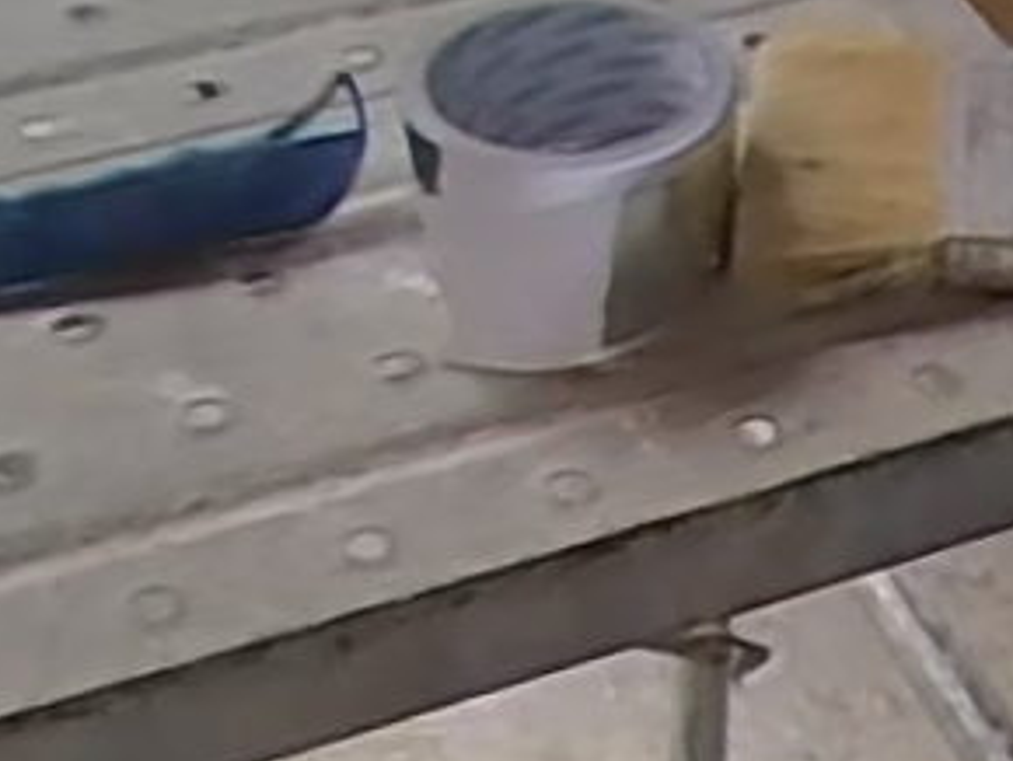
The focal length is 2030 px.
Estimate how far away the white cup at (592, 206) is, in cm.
55.6
